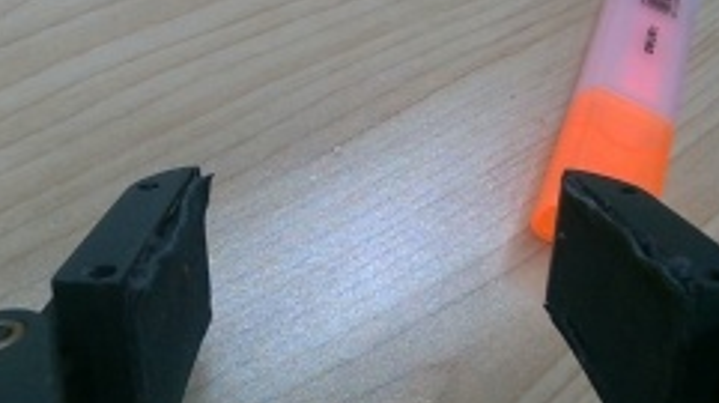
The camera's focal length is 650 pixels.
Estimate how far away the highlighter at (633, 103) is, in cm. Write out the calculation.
Physical size ≈ 2.4 cm
Endpoints: (576, 83), (671, 117)
Size in pixels = sqrt((671 - 576)^2 + (117 - 83)^2) = 101 px
Depth = focal length * physical size / size in pixels = 650 * 2.4 / 101 = 15.4 cm
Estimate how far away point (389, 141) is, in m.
0.15
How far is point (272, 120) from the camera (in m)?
0.15
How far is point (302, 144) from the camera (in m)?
0.15
